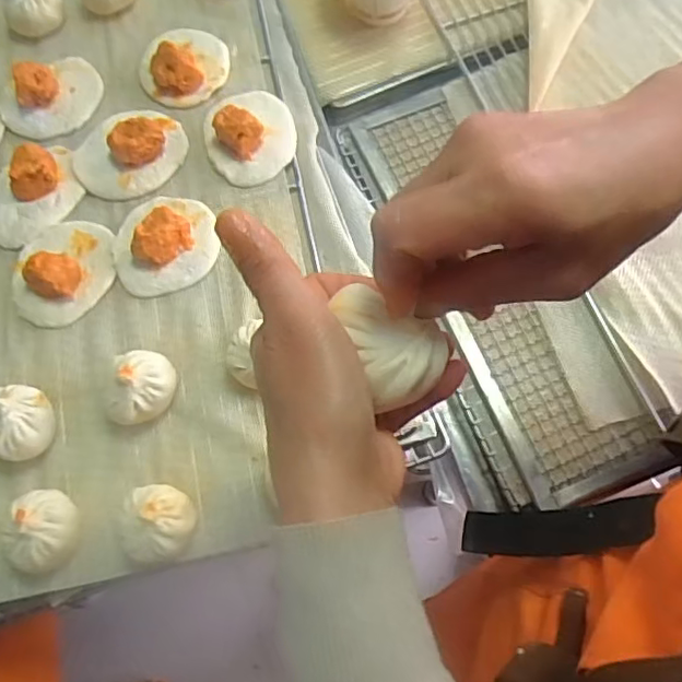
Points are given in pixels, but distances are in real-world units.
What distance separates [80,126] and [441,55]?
14.05 inches

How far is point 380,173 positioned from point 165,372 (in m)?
0.271

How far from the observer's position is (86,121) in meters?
0.597

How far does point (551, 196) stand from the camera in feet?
0.687

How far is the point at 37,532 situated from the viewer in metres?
0.442

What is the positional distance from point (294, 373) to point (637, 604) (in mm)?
182

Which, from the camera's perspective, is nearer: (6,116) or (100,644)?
(6,116)

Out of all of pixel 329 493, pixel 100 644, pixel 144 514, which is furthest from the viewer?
pixel 100 644

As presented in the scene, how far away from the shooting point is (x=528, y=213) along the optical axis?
209mm

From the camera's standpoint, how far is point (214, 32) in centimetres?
62.1

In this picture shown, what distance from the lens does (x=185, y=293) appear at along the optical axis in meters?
0.551

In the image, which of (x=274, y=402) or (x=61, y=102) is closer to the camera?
(x=274, y=402)

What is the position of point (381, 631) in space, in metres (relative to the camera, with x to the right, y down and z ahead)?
(0.014, 0.097, 0.214)

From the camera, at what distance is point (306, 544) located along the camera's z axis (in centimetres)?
21.3

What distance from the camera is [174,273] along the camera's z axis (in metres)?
0.532

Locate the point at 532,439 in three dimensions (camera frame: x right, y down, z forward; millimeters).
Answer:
(153, 79, 511)

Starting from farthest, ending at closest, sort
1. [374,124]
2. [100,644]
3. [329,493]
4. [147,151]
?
[100,644]
[374,124]
[147,151]
[329,493]

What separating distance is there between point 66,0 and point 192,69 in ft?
0.560

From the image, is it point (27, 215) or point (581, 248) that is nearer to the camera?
point (581, 248)

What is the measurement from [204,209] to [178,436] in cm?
19.9

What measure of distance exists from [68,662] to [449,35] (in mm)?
1140

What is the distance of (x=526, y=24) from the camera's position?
0.651 metres

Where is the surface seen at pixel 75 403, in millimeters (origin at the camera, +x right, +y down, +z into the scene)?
(-210, 50, 507)
